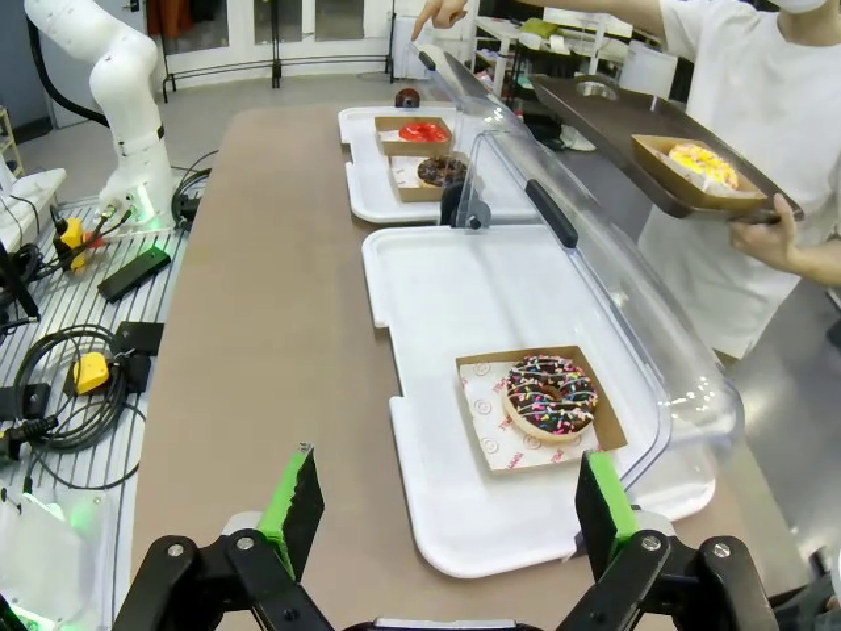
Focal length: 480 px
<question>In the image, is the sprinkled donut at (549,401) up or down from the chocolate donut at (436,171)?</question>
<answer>down</answer>
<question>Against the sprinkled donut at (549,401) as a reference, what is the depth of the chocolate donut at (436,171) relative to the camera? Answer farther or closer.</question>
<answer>farther</answer>
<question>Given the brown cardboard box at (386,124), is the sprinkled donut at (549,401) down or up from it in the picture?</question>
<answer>down</answer>
